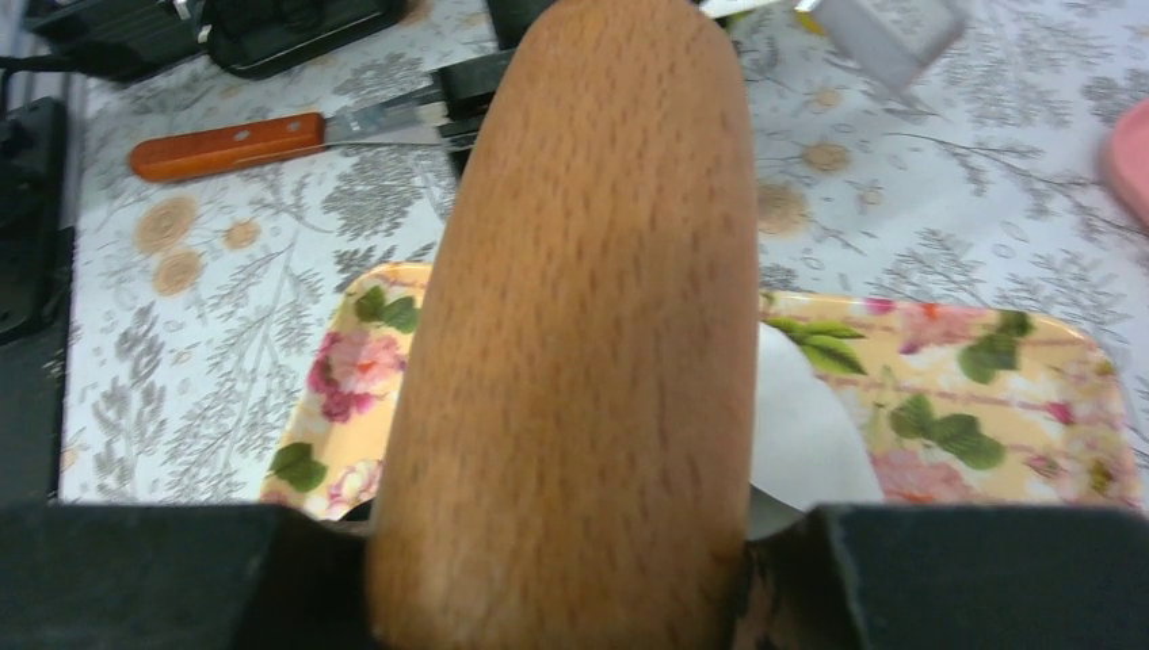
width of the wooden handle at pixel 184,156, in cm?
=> 2.5cm
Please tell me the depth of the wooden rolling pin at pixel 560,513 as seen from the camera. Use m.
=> 0.044m
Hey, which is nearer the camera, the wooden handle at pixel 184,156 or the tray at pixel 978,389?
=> The tray
